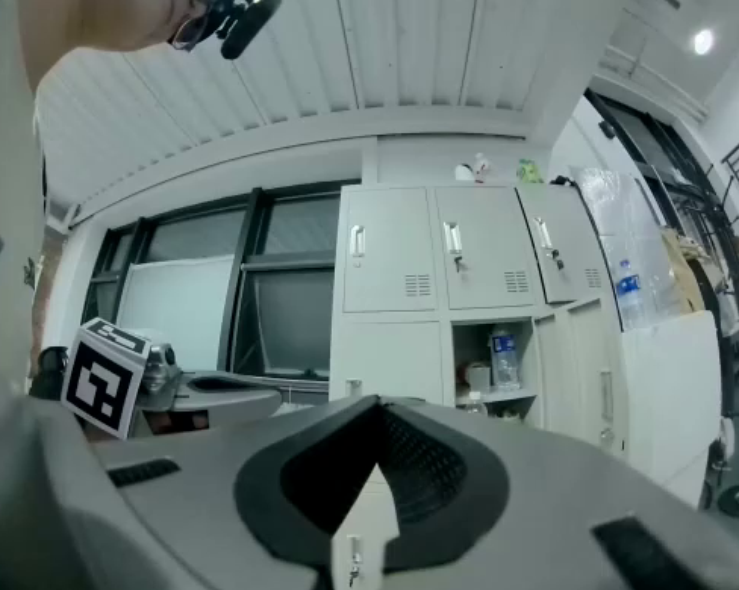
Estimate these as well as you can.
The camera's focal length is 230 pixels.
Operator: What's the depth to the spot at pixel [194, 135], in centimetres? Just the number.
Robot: 137.3
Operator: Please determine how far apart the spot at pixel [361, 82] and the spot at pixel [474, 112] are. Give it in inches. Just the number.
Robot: 31.4
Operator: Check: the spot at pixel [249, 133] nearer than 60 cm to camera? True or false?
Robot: False
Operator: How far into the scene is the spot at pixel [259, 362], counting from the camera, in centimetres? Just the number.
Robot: 160.1
